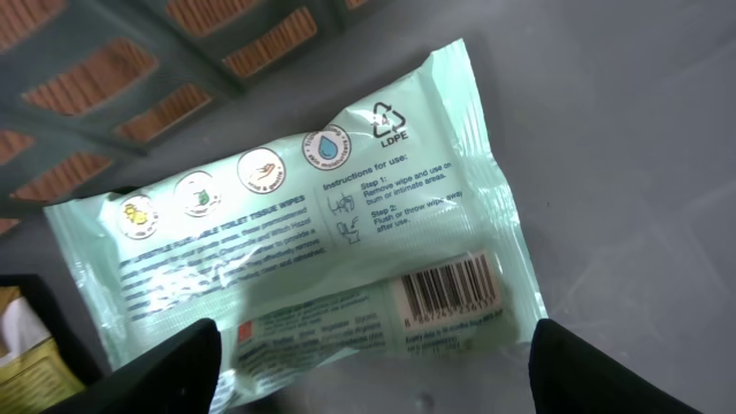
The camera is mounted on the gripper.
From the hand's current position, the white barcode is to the right.
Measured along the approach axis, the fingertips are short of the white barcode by 12 mm.
